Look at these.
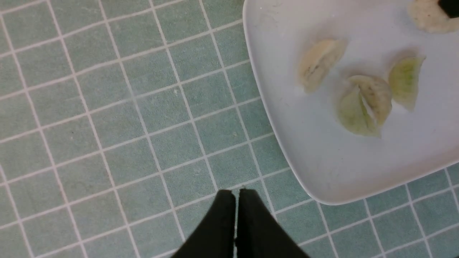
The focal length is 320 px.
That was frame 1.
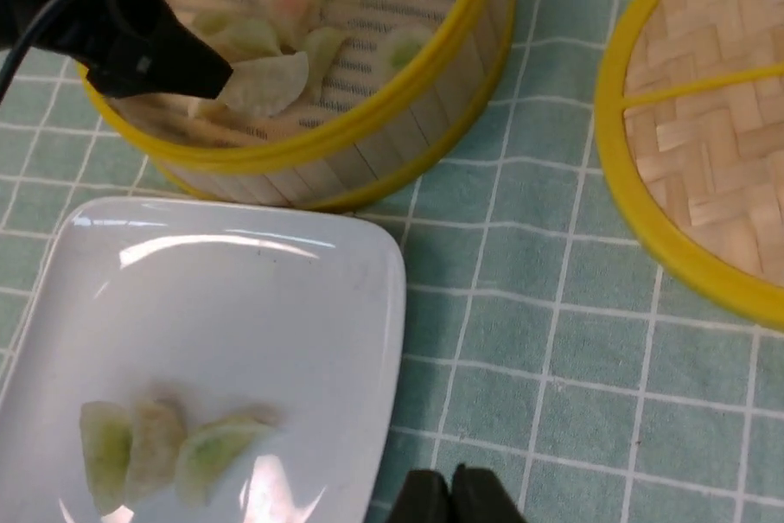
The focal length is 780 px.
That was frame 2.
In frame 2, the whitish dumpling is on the left.
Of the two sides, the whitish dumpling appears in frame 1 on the right.
